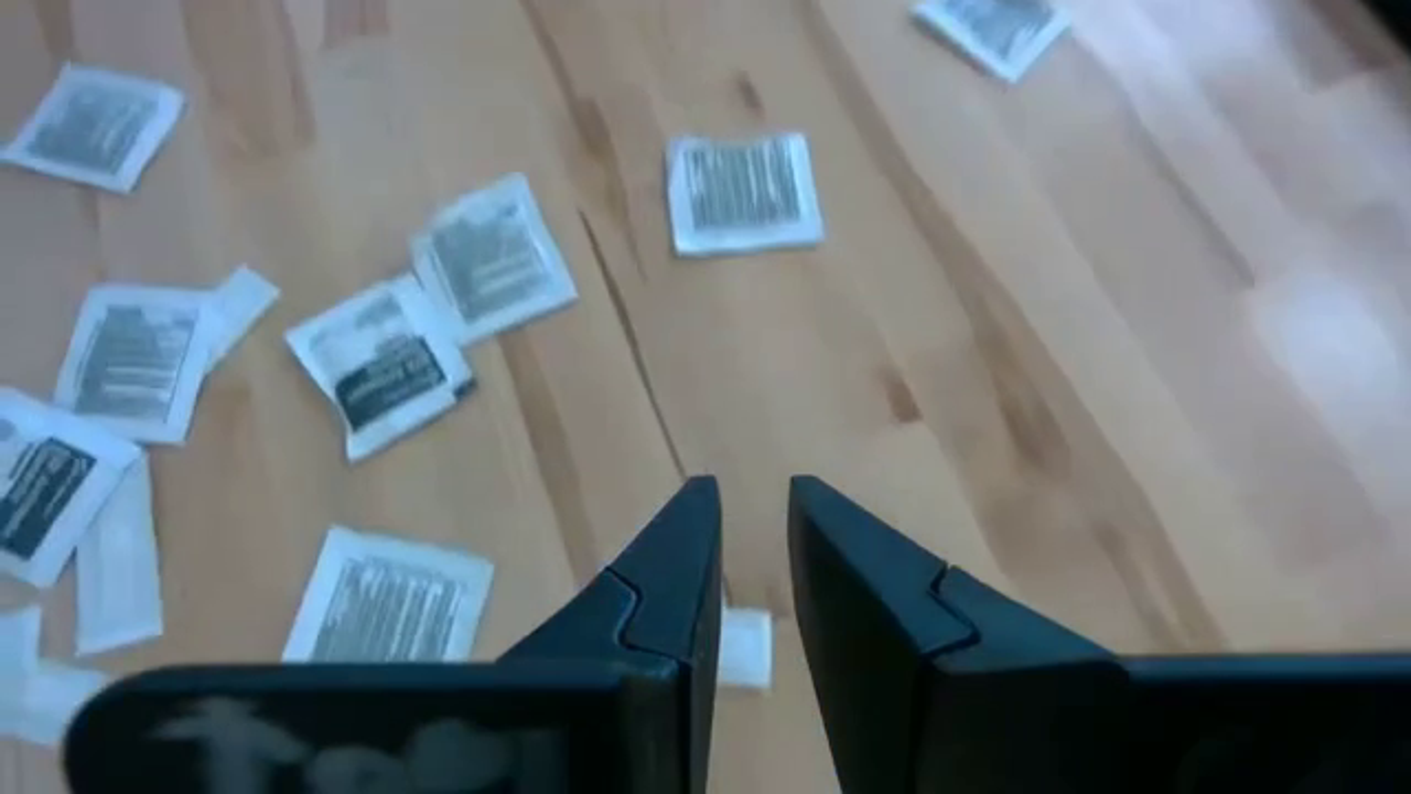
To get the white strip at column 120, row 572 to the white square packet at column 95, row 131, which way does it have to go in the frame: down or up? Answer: up
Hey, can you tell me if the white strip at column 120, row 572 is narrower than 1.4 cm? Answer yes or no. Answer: no
